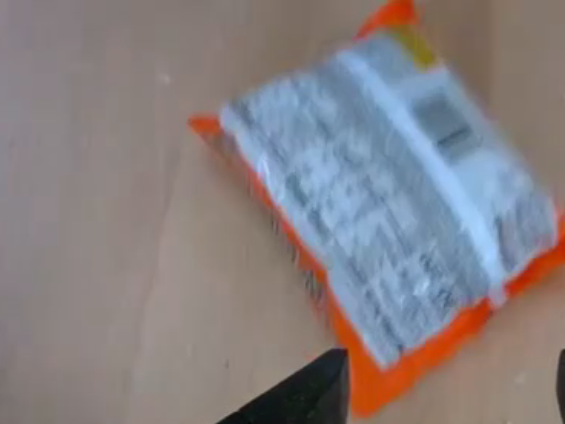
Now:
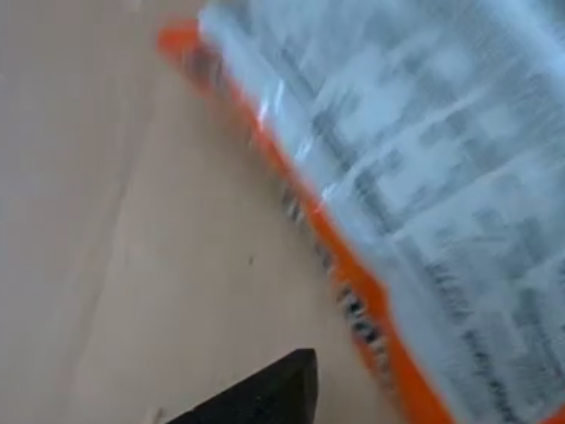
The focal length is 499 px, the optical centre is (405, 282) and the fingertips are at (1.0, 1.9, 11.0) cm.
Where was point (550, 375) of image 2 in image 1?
[417, 324]
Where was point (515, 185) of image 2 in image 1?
[395, 216]
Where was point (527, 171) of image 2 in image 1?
[402, 209]
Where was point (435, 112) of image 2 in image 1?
[352, 177]
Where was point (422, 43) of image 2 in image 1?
[349, 140]
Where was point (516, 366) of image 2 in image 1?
[399, 313]
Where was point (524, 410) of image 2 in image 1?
[403, 337]
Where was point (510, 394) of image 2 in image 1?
[395, 328]
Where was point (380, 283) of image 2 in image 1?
[322, 268]
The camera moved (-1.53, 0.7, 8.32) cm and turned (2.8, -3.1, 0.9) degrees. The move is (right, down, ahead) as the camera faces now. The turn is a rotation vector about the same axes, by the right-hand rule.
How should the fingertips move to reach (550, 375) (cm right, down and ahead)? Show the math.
In image 1: (417, 324)
Lens distortion: small
Without the rotation = (417, 324) rotated by (-2.8, 3.1, -0.9) degrees = (445, 348)
Parallax in x = 445 − 550 = -105 px
Pixels from centre = 445 − 405 = 40 px
Depth = (focal length × move right − pixels from centre × move ahead) / parallax = (499 × (-1.53) − 40 × 8.32) / (-105) = (-763.47 − 332.8) / (-105) = -1096.27 / (-105) = 10.4 cm
Right of the camera = (x − centre x) × depth / focal length = (550 − 405) × 10.4 / 499 = 3.0 cm
Down from the camera = (y − centre y) × depth / focal length = (375 − 282) × 10.4 / 499 = 1.9 cm
From the fingertips = (right, down, depth) − fingertips = (3.0, 1.9, 10.4) − (1.0, 1.9, 11.0) = (2.0, 0.0, -0.6) cm
Would closing now pinch that exact spot? maybe
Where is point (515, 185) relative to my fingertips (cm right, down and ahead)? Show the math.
In image 1: (395, 216)
Lens distortion: small
Without the rotation = (395, 216) rotated by (-2.8, 3.1, -0.9) degrees = (421, 241)
Parallax in x = 421 − 515 = -94 px
Pixels from centre = 421 − 405 = 16 px
Depth = (focal length × move right − pixels from centre × move ahead) / parallax = (499 × (-1.53) − 16 × 8.32) / (-94) = (-763.47 − 133.12) / (-94) = -896.59 / (-94) = 9.5 cm
Right of the camera = (x − centre x) × depth / focal length = (515 − 405) × 9.5 / 499 = 2.1 cm
Down from the camera = (y − centre y) × depth / focal length = (185 − 282) × 9.5 / 499 = -1.8 cm
From the fingertips = (right, down, depth) − fingertips = (2.1, -1.8, 9.5) − (1.0, 1.9, 11.0) = (1.1, -3.7, -1.5) cm
Would closing now pinch that exact spot? no
